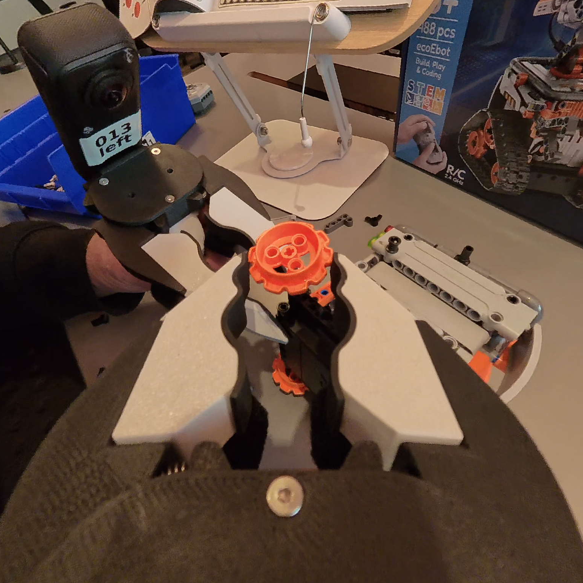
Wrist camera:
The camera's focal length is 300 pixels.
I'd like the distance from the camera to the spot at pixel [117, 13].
It's roughly 338.1 cm from the lens.
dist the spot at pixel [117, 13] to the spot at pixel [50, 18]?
That's roughly 483.6 cm.
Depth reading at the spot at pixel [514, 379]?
15.1 cm from the camera.
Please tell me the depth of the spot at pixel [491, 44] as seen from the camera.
Close to 24.0 cm.
